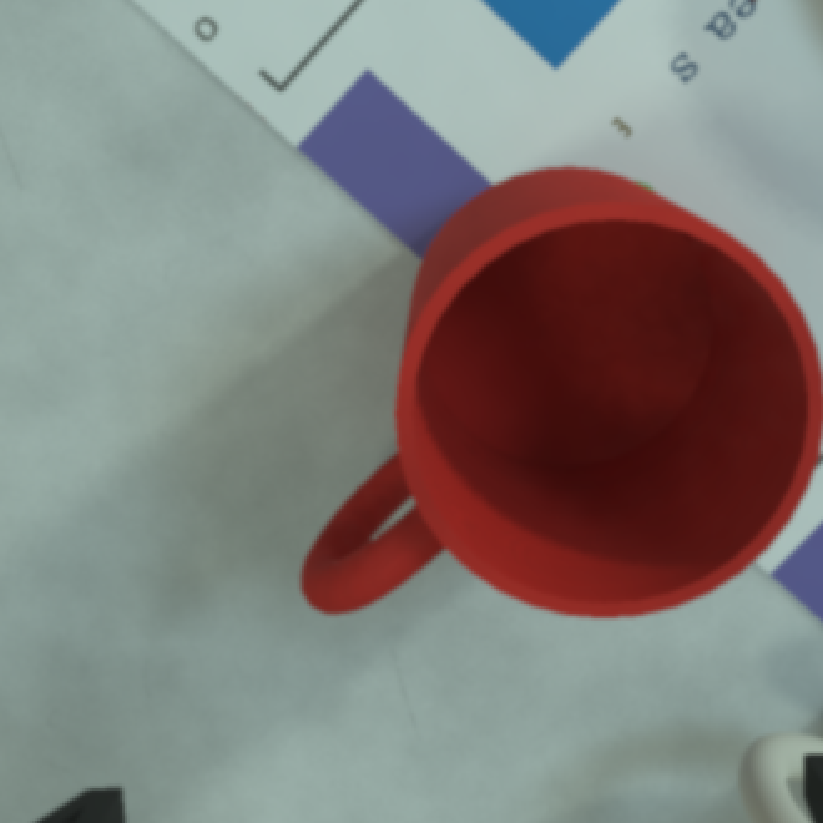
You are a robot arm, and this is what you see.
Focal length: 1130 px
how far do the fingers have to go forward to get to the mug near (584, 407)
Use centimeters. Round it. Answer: 13 cm
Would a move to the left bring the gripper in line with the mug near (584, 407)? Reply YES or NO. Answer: NO
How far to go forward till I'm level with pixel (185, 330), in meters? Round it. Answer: 0.14 m
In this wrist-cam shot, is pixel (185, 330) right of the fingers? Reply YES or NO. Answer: NO
